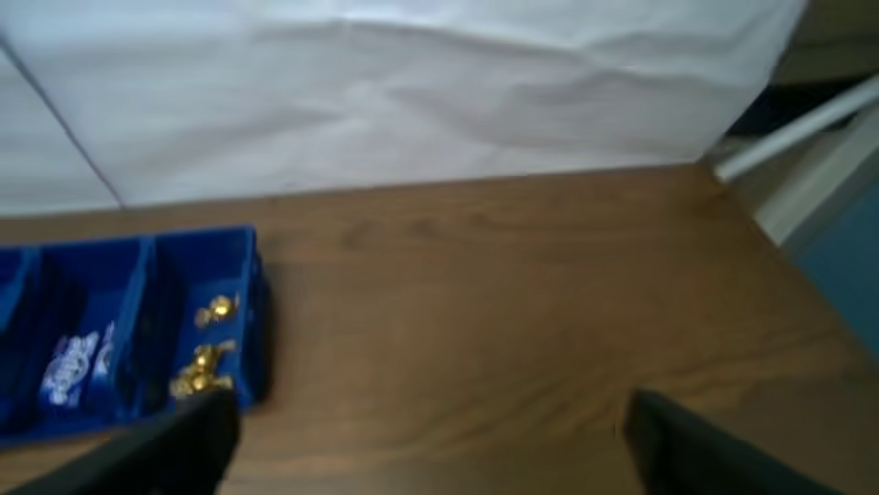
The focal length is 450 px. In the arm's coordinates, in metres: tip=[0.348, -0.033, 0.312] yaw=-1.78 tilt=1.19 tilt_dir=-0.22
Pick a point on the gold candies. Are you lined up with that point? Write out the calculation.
Gold candies: pixel (206, 349)
Going straight down, the gripper lands: below the picture
Gap right in the picture ≈ -0.211 m
Gap up in the picture ≈ 0.158 m
Picture right, in the arm's axes = (cos(yaw), sin(yaw)) = (cos(-1.78), sin(-1.78)) = (-0.208, -0.978)
Picture up, in the arm's axes = (-sin(yaw), cos(yaw)) = (0.978, -0.208)
Move = gap right * picture right + gap up * picture up = -0.211 * (-0.208, -0.978) + 0.158 * (0.978, -0.208) = (0.198, 0.173) m
New position = tip + move = (0.348, -0.033) + (0.198, 0.173) = (0.546, 0.140) m
Length of the move = sqrt(0.198^2 + 0.173^2) = 0.263 m
Lined up (within 0.02 m)? 0.263 >= 0.02, so no
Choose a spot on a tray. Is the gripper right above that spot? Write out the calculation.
Tray: pixel (250, 316)
Going straight down, the gripper lands: below the picture
Gap right in the picture ≈ -0.158 m
Gap up in the picture ≈ 0.166 m
Picture right, in the arm's axes = (cos(yaw), sin(yaw)) = (cos(-1.78), sin(-1.78)) = (-0.208, -0.978)
Picture up, in the arm's axes = (-sin(yaw), cos(yaw)) = (0.978, -0.208)
Move = gap right * picture right + gap up * picture up = -0.158 * (-0.208, -0.978) + 0.166 * (0.978, -0.208) = (0.195, 0.120) m
New position = tip + move = (0.348, -0.033) + (0.195, 0.120) = (0.543, 0.087) m
Length of the move = sqrt(0.195^2 + 0.120^2) = 0.229 m
Lined up (within 0.02 m)? 0.229 >= 0.02, so no
